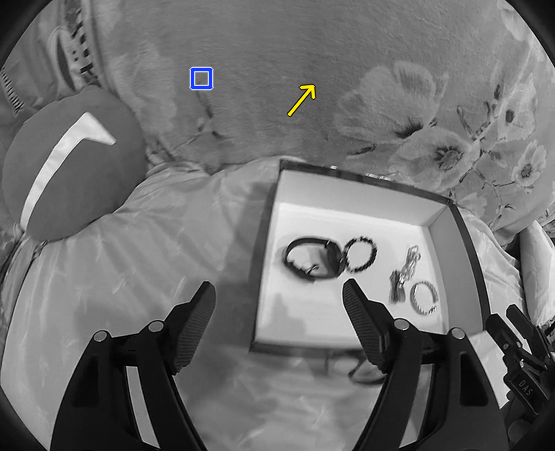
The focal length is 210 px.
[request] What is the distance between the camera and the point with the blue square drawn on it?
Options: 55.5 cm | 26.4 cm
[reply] 26.4 cm
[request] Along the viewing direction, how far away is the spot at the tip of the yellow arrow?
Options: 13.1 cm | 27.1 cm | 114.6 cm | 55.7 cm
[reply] 27.1 cm
